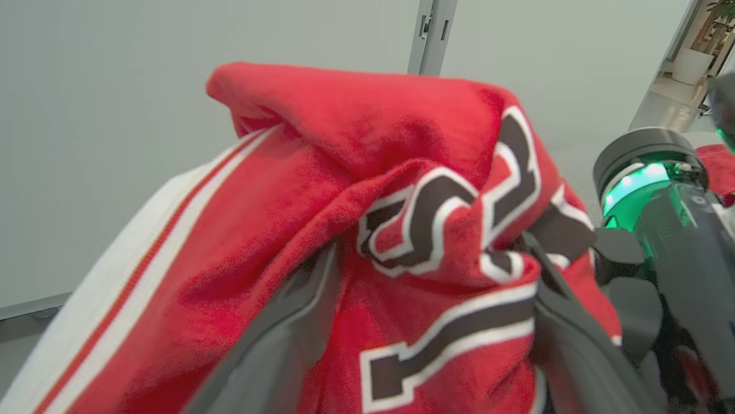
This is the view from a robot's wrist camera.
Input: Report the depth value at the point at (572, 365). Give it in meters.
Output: 0.068
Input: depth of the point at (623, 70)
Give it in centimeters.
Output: 113.2
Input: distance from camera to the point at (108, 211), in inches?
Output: 23.1
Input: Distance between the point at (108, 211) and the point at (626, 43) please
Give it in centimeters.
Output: 126.4
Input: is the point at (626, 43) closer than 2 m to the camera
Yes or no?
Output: yes
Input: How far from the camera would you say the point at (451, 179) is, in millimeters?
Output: 84
